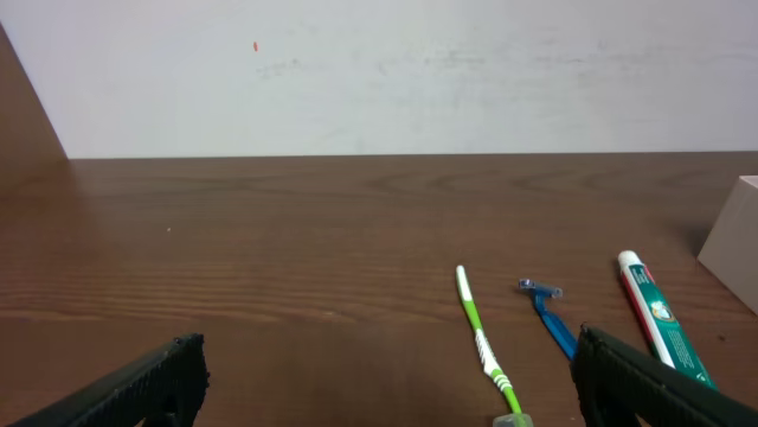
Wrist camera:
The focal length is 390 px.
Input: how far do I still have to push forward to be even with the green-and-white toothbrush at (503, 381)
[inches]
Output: Depth-wise, along the approach, the green-and-white toothbrush at (503, 381) lies in front of the fingers by 4.4 in.
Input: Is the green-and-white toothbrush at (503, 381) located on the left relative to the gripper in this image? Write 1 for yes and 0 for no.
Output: 0
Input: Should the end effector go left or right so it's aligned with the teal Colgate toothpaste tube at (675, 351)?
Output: For alignment with the teal Colgate toothpaste tube at (675, 351), the direction of travel is right.
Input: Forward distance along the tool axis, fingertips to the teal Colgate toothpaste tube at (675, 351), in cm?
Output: The axial distance from the jaws to the teal Colgate toothpaste tube at (675, 351) is 12.9 cm.
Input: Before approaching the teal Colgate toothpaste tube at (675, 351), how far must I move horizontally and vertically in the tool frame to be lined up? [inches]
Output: To line the gripper up with the teal Colgate toothpaste tube at (675, 351) in its own frame, it should move 8.2 in to the right and 5.3 in down.
